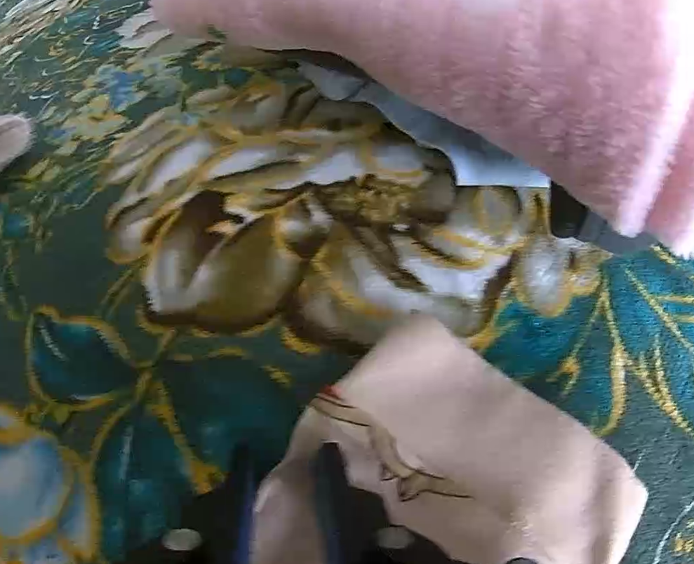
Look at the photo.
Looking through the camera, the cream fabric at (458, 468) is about 0.107 metres away.
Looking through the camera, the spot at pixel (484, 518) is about 0.096 metres away.
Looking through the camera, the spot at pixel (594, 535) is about 0.090 metres away.
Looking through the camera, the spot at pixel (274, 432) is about 0.122 metres away.
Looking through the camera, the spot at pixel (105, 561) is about 0.099 metres away.
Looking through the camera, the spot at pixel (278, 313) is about 0.143 metres away.
